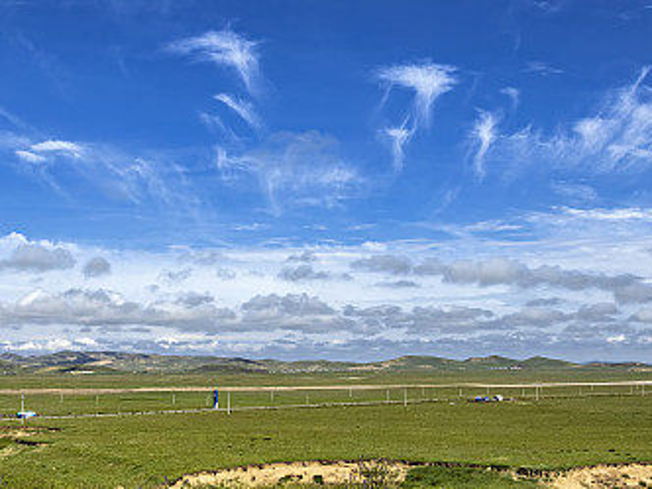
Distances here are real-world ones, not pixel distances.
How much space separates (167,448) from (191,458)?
5565 mm

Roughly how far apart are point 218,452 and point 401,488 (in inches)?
647

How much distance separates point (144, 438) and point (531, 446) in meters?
26.4

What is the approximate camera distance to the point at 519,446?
52941 millimetres

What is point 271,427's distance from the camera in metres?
69.8

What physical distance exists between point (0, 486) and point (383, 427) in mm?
41233

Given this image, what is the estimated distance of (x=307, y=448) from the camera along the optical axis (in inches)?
1981

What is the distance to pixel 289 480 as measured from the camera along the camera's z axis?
39629mm

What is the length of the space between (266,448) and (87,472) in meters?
12.9

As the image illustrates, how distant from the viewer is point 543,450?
49914 mm

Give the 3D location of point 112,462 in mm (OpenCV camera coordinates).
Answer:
(-11513, 11791, 44171)

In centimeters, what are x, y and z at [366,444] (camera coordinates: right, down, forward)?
(260, 1321, 5402)

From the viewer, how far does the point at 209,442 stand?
54779 mm

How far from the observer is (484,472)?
4067 cm

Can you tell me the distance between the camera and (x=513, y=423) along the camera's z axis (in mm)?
75552

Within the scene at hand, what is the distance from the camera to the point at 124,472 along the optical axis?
40214 millimetres

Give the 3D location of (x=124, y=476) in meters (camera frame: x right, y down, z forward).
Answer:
(-9.53, 10.97, 38.73)
